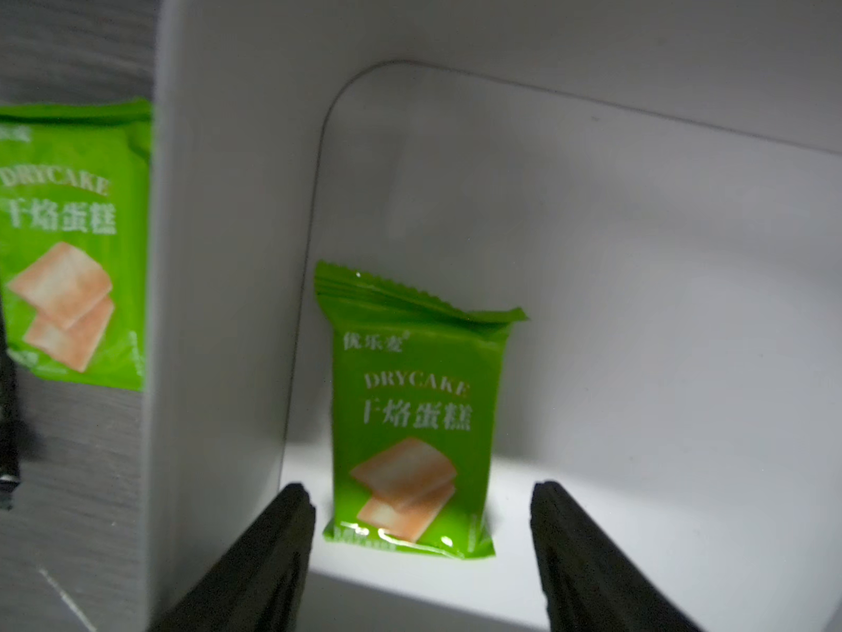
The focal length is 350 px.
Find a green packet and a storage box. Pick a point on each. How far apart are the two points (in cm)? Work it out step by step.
Green packet: at (418, 354), depth ≈ 8.8 cm
Storage box: at (632, 167), depth ≈ 8.7 cm
Gap in the image plane ≈ 6.8 cm
Depth gap = 8.8 - 8.7 = 0.1 cm
Distance = sqrt(gap in the image plane^2 + depth gap^2) = sqrt(6.8^2 + 0.1^2) = 6.8 cm
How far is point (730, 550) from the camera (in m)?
0.111
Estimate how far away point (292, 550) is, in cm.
8.1
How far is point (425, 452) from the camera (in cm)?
9.1
